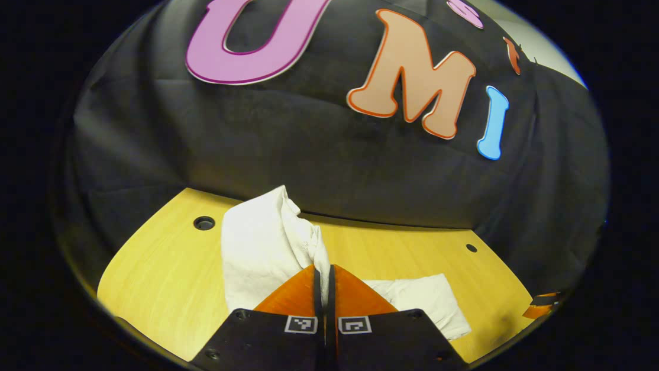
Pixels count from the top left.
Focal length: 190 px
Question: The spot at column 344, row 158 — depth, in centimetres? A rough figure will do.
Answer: The depth is 43 centimetres.

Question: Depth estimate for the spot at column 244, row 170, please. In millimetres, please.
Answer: Depth: 421 millimetres.

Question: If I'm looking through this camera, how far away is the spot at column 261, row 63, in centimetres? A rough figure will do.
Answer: Estimated at 26 centimetres.

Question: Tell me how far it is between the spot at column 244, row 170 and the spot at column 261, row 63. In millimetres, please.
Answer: 277 millimetres or so.

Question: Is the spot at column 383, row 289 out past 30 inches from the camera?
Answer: No

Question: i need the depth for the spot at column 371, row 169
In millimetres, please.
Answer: 460 millimetres or so.

